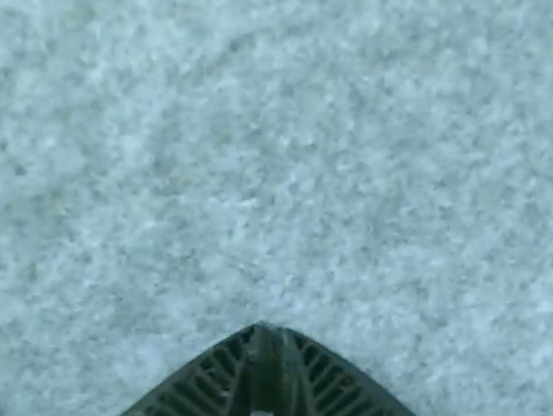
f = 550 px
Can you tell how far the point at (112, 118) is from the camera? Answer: Somewhere near 120 millimetres.
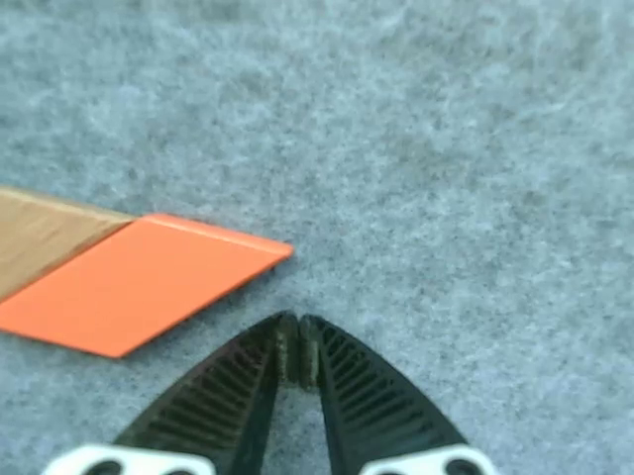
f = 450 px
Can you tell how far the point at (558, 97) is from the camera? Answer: Somewhere near 108 millimetres.
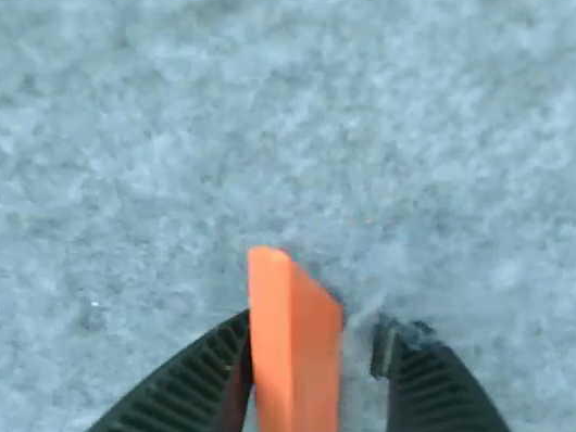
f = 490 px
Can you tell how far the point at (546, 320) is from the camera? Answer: Somewhere near 112 millimetres.
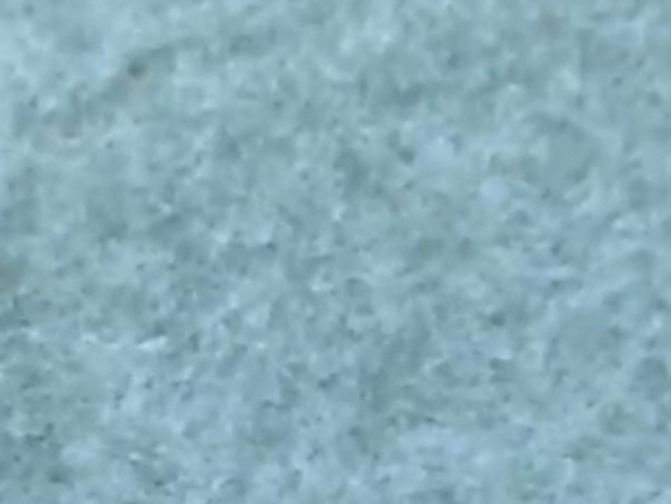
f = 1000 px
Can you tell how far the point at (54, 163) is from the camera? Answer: Somewhere near 118 millimetres.
